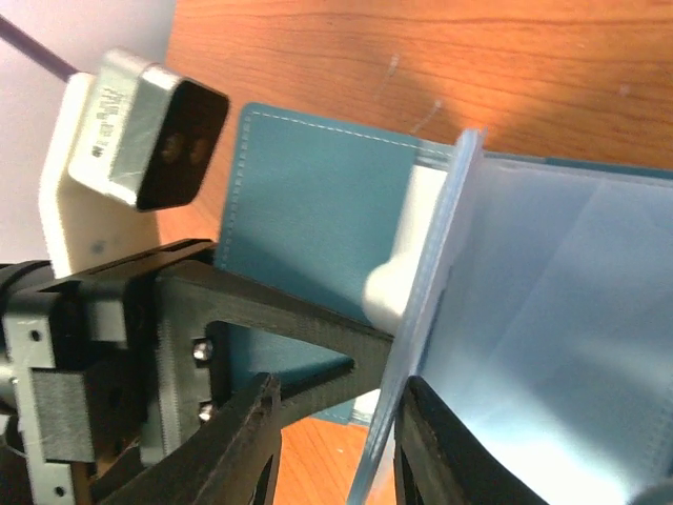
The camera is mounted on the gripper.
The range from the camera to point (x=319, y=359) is 0.136m.
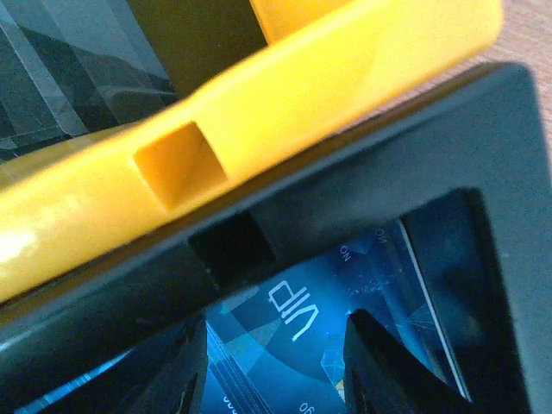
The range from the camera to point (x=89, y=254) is 0.047m.
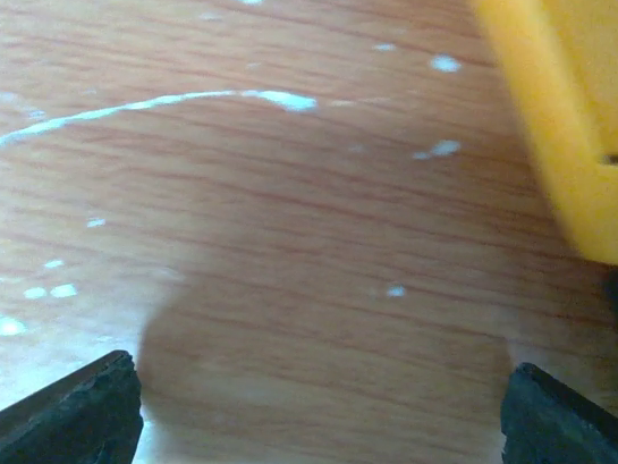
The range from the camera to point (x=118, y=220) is 0.099m.
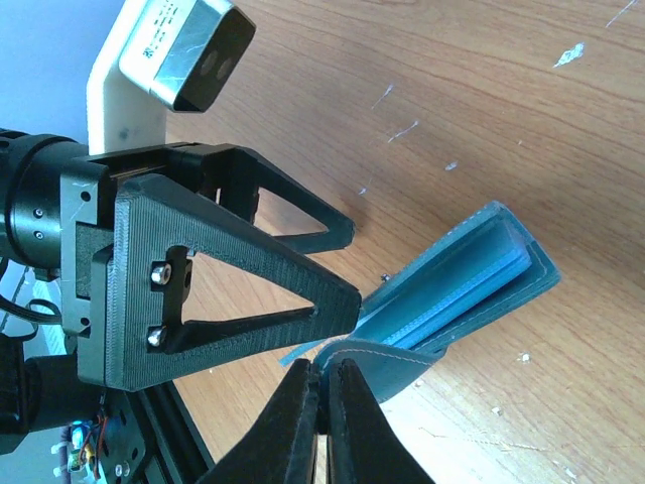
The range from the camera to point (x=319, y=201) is 0.215m.
